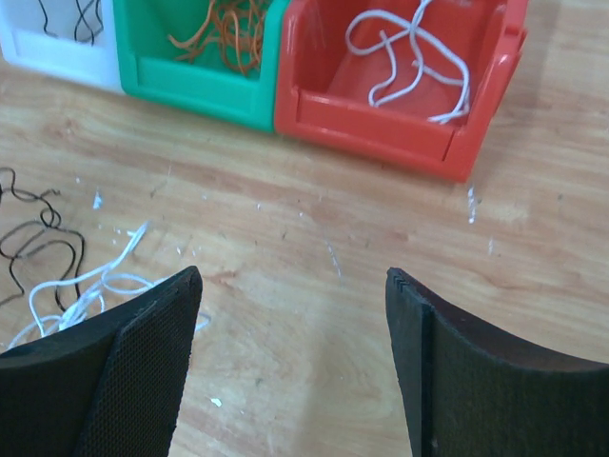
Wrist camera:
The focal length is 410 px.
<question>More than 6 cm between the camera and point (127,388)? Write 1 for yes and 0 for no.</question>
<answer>1</answer>
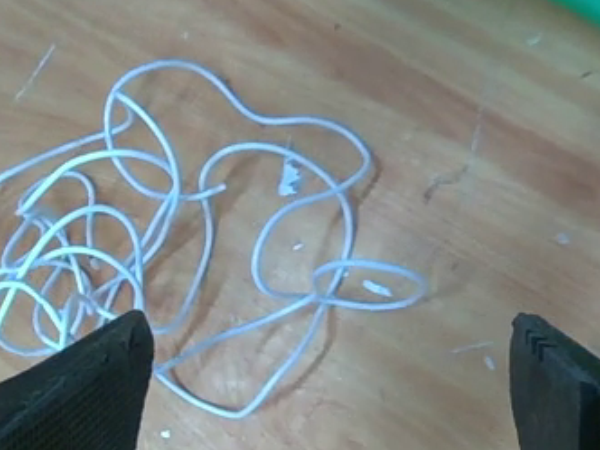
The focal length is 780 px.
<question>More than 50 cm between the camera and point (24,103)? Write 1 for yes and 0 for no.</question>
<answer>0</answer>
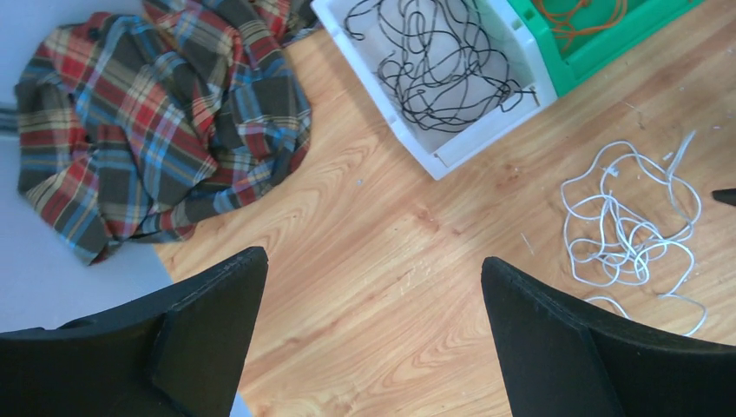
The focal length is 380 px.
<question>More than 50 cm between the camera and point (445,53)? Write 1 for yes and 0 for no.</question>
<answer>0</answer>
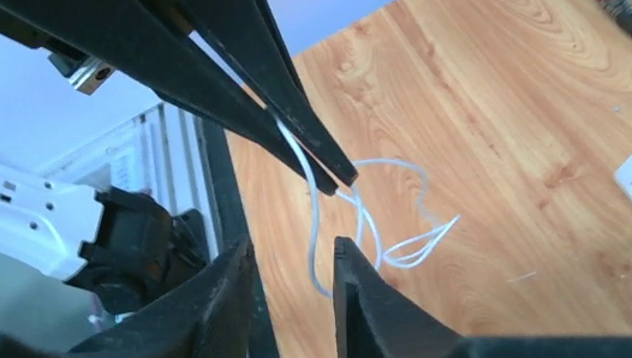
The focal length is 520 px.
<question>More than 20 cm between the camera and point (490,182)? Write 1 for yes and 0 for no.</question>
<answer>1</answer>
